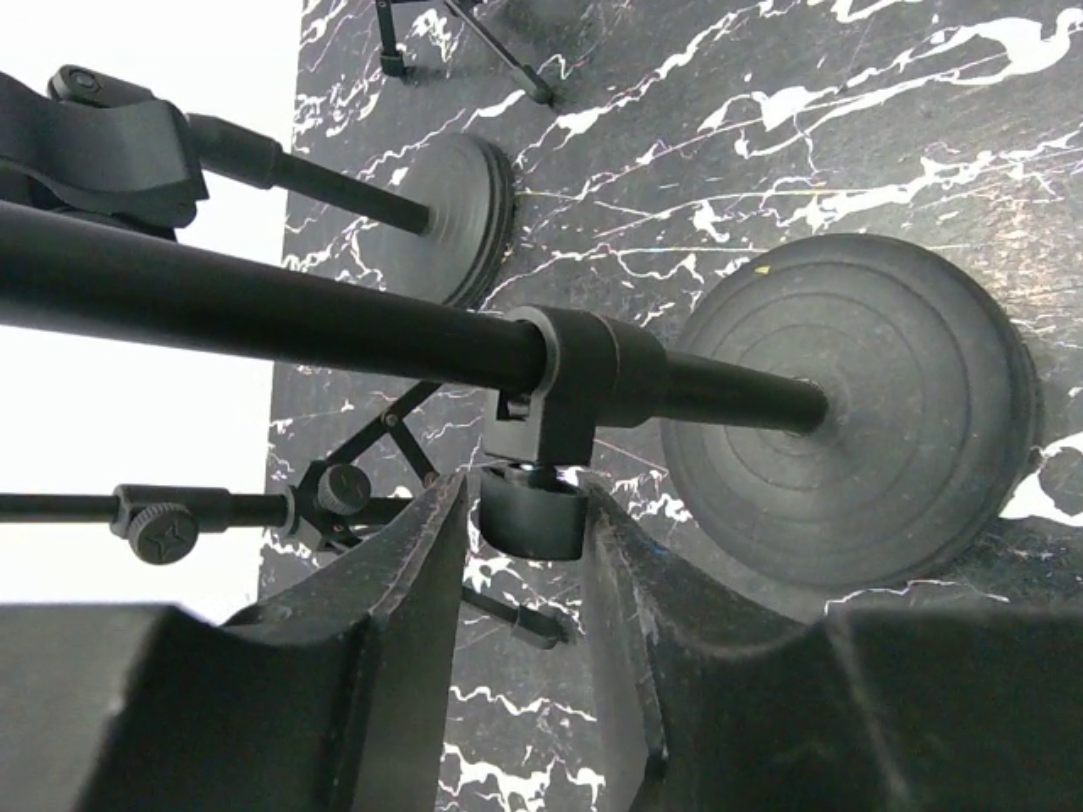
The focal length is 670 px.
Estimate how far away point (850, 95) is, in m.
0.230
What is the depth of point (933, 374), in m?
0.197
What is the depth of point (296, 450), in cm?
51.2
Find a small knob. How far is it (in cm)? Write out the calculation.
Position in the image: (163, 532)
Opposite edges: (162, 504), (162, 564)
Size in pixels = 564 − 504 = 60 px
Physical size ≈ 2.2 cm
Distance from the camera = focal length × physical size ÷ size in pixels = 670 × 2.2 ÷ 60 = 24.6 cm
